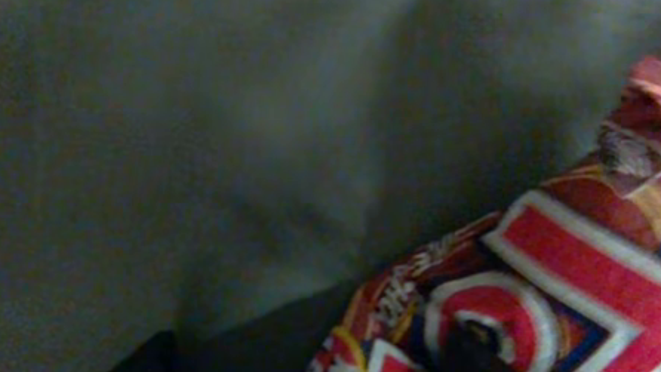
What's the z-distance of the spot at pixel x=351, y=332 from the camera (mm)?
84
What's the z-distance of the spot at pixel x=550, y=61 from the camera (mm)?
103
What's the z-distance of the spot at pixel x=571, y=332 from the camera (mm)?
76
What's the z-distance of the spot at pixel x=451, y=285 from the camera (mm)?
81
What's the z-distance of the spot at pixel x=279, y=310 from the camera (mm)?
97
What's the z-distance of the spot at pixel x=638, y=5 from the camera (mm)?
105
